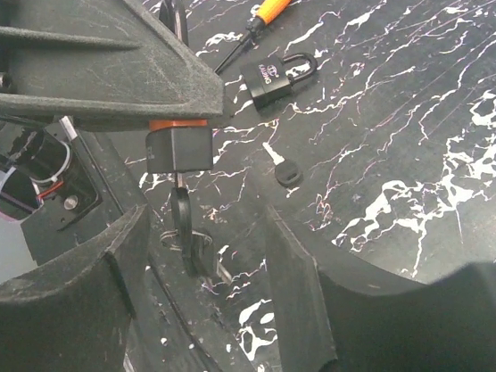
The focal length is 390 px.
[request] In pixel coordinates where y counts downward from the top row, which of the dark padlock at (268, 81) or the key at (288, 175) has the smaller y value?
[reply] the dark padlock
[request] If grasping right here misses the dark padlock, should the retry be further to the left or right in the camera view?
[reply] right
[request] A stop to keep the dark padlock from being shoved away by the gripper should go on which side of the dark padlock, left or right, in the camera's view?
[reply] right
